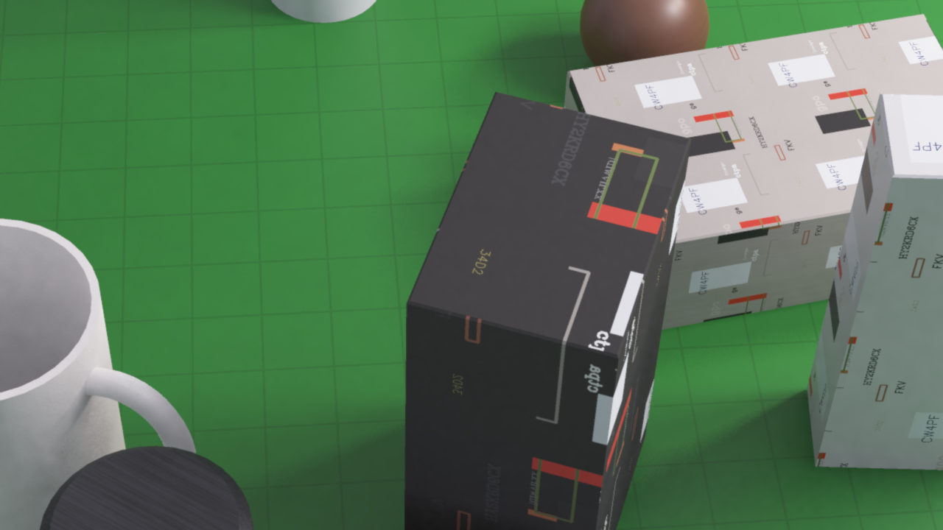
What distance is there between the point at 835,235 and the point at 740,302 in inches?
1.91

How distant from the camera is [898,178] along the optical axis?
71.0cm

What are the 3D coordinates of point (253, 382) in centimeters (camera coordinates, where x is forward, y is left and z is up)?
(85.7, 8.6, -4.6)

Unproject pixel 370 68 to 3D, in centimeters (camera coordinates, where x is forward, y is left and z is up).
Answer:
(97.0, 4.5, 8.8)

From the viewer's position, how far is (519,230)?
68.5 centimetres

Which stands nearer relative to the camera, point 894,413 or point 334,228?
point 894,413

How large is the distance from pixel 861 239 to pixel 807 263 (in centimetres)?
11.1

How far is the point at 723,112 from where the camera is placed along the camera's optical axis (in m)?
0.88

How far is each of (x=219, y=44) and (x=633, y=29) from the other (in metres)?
0.19

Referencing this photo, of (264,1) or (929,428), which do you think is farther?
(264,1)

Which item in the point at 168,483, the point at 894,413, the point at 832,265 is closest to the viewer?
the point at 168,483

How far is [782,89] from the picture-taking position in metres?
0.89

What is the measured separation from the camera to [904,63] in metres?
0.90

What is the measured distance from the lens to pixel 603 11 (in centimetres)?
93.2

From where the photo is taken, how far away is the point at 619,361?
0.66 m

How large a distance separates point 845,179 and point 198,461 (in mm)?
307

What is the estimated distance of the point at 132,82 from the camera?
96.0 cm
